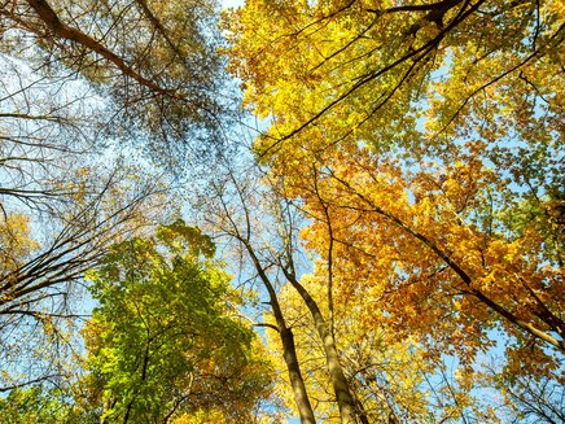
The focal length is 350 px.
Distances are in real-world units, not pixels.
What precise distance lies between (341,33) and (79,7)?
183 inches

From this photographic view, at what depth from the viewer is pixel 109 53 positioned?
476 cm

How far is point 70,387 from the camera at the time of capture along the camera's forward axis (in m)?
6.58

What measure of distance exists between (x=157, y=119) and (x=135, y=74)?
0.89 m

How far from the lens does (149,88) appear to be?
5560 millimetres

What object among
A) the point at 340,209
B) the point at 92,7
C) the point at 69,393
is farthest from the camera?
the point at 340,209

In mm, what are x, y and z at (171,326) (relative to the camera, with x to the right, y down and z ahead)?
(-1921, 1953, 5852)

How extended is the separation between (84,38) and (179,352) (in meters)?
5.15

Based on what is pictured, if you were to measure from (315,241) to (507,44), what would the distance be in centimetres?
567

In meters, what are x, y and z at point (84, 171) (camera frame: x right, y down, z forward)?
(-4.53, -0.92, 7.52)

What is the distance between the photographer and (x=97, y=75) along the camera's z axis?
5.94 meters

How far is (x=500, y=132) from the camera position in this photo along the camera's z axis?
9758 millimetres

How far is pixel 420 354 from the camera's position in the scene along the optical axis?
8.95 meters

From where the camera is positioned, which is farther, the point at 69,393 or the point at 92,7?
the point at 69,393

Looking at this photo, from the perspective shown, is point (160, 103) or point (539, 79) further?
point (539, 79)

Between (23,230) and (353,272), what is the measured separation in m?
7.96

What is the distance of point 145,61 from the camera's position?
5421 mm

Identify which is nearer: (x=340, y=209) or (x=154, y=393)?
(x=154, y=393)

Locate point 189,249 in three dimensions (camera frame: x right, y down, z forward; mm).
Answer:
(-1774, 708, 6438)

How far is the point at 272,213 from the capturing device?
9.10 meters

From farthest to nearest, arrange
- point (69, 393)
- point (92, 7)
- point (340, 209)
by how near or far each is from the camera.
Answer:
1. point (340, 209)
2. point (69, 393)
3. point (92, 7)

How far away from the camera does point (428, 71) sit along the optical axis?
5.55 m

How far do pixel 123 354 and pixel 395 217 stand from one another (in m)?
6.40
